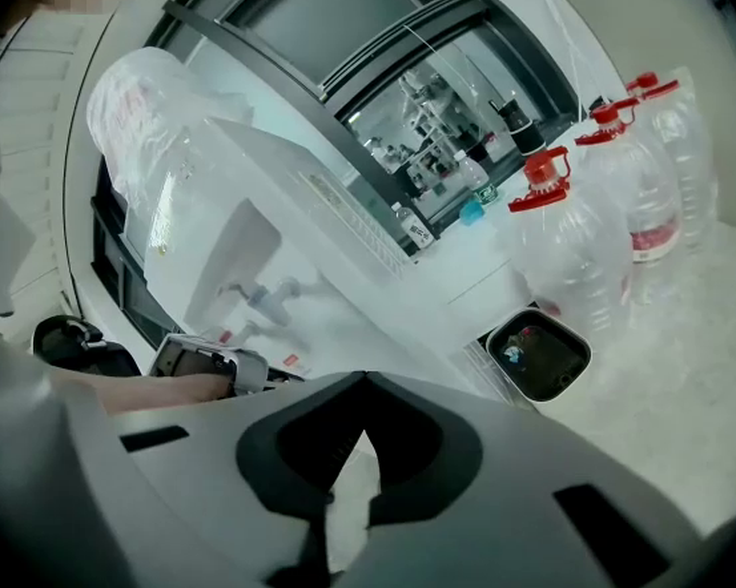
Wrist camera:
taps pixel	column 262, row 295
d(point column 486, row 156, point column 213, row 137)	1.139 meters
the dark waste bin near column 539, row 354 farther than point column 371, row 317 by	0.188 meters
